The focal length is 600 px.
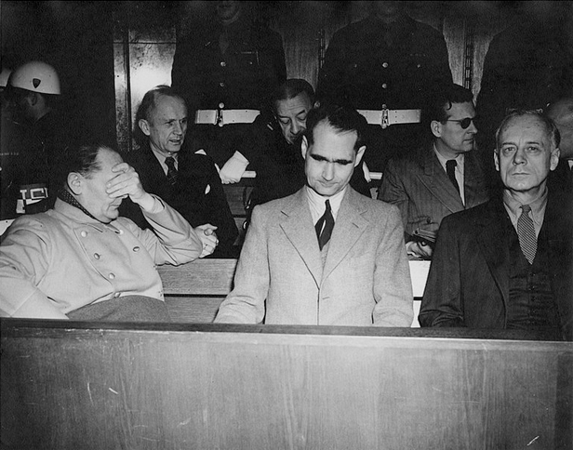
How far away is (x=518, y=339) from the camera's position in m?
1.18

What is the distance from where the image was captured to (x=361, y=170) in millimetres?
2730

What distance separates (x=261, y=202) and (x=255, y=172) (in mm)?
541

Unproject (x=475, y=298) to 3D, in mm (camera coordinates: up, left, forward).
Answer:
(-222, -568, 1796)

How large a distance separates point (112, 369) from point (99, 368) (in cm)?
3

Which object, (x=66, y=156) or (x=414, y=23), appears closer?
(x=66, y=156)

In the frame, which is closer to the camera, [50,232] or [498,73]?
[50,232]

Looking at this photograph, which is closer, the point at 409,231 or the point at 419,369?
the point at 419,369

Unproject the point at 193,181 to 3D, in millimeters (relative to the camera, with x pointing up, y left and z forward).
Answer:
(203, 435, 2814)

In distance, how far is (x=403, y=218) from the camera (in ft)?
8.84

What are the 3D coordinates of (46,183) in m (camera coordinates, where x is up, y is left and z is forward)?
(0.20, 1.15, 2.87)

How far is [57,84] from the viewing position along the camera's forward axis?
341 centimetres

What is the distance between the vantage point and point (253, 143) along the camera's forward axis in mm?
3281

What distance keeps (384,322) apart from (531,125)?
77cm

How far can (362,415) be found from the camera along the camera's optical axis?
1.24 meters

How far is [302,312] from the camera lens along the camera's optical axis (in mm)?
1764

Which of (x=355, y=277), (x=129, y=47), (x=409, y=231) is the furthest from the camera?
(x=129, y=47)

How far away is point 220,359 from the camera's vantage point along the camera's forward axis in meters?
1.25

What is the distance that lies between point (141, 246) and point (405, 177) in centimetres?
130

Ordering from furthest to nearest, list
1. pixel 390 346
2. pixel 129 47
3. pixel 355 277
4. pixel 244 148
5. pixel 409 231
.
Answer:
pixel 129 47
pixel 244 148
pixel 409 231
pixel 355 277
pixel 390 346

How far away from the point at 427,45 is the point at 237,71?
3.84 feet

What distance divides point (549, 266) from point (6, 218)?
224cm

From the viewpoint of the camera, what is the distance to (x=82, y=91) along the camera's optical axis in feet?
12.4
